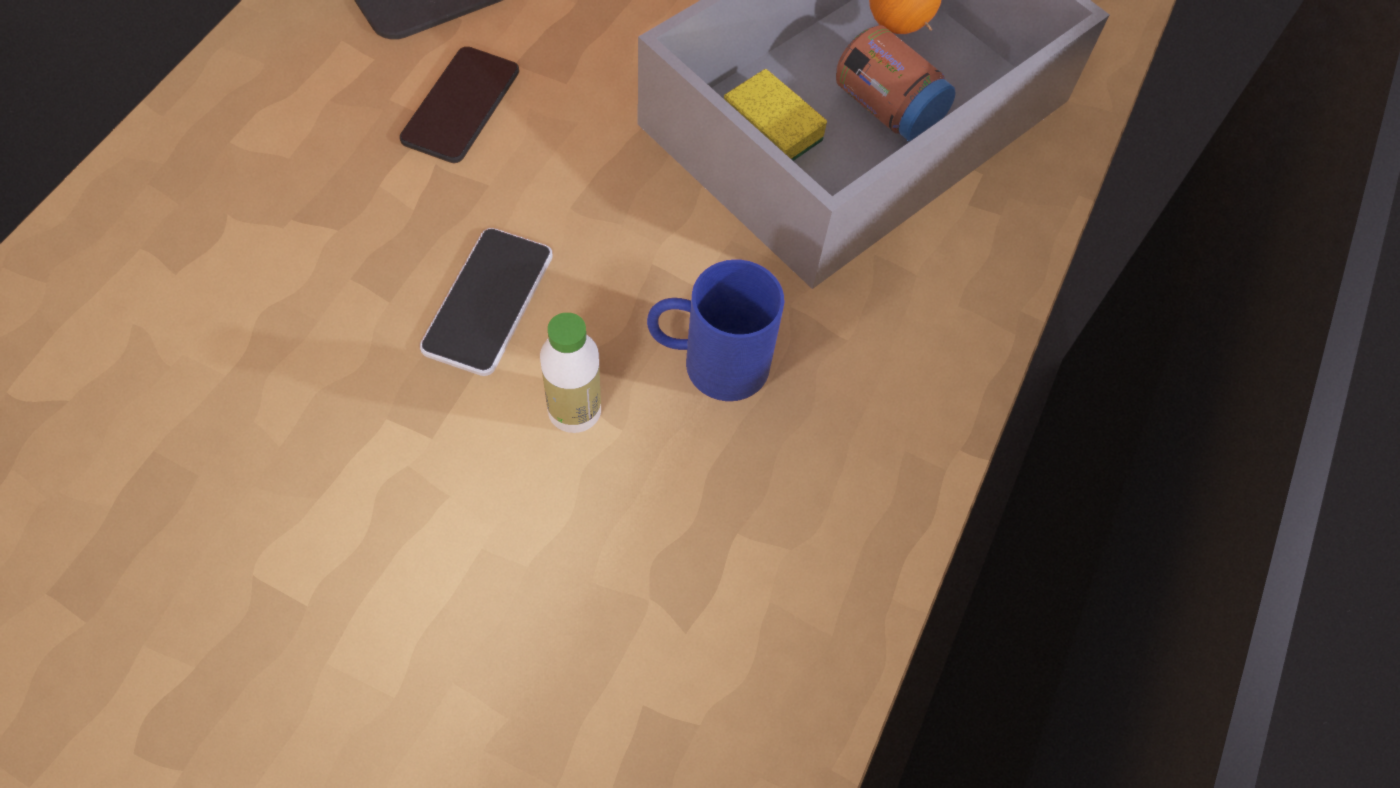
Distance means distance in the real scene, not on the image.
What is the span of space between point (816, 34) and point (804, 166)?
185 mm

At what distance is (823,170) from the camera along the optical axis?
114.0 cm

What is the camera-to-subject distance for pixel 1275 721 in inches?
71.55

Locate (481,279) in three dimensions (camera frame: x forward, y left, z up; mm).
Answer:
(1050, 203, 106)

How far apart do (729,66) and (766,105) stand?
0.248ft

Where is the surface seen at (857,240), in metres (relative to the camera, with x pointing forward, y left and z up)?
(1.064, -0.148, 0.145)

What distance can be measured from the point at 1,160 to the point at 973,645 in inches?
79.62

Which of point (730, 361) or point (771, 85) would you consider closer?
point (730, 361)

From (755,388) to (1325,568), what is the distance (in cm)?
142.6

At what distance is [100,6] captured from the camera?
7.907 ft

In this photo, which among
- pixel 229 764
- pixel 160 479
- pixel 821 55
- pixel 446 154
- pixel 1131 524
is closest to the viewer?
pixel 229 764

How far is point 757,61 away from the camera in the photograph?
1.205 m

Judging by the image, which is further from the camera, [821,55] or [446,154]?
[821,55]

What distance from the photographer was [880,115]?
1139 millimetres

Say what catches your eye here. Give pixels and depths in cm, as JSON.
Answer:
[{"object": "phone", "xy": [459, 104], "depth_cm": 114.8}, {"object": "sponge", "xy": [778, 113], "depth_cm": 113.3}]

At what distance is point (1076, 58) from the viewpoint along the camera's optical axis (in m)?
1.125

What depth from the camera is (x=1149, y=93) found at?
2.452 meters

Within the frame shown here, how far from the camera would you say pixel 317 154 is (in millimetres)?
1119
